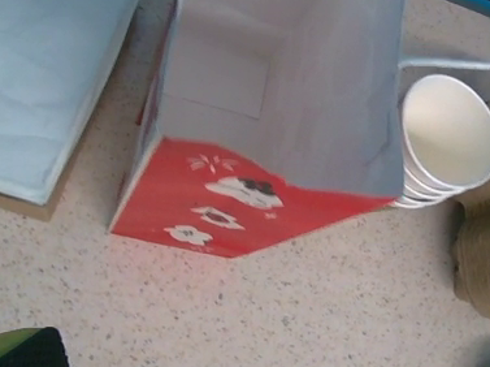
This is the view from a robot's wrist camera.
| fingertip-to-bag located at (x=268, y=143) distance | 38cm |
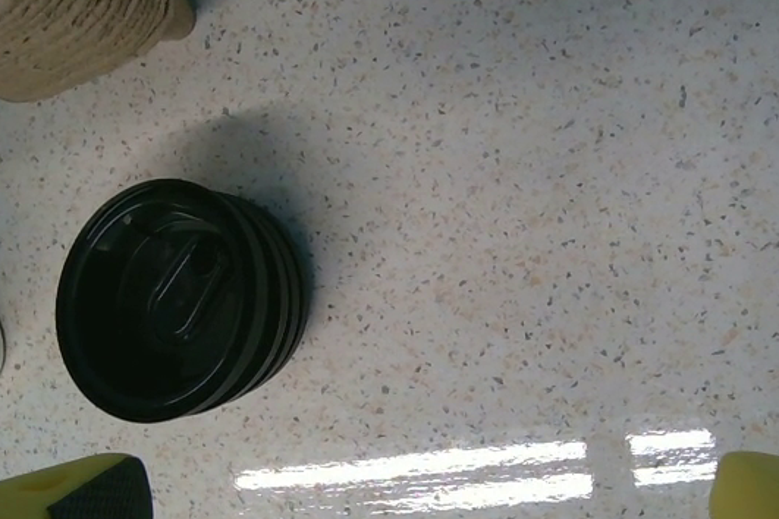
| fingertip-to-black lid located at (x=162, y=298) distance | 17cm |
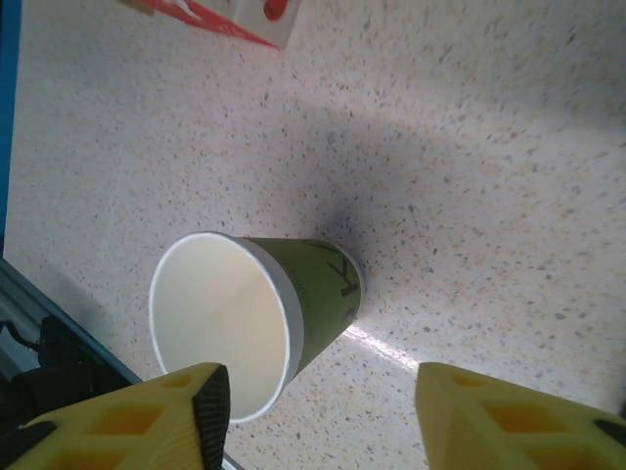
| fingertip-to-cup located at (x=298, y=305) distance | 7cm |
